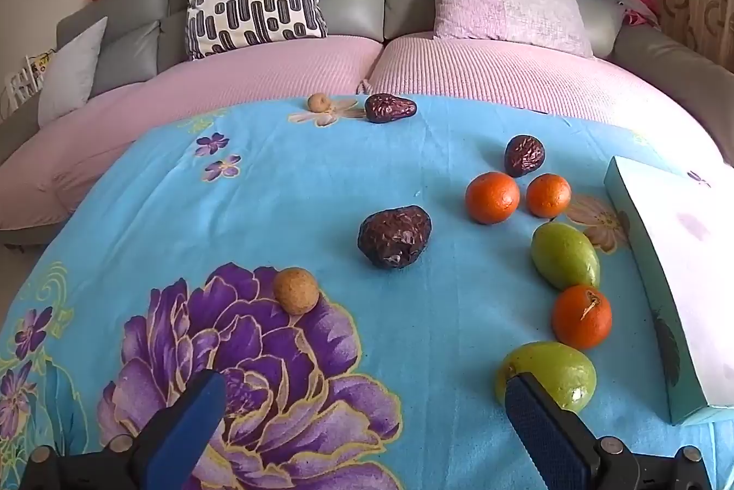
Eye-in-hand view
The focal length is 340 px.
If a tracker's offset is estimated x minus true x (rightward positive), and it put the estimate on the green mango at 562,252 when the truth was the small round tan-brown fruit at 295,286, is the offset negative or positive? Positive
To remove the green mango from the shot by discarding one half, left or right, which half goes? Right
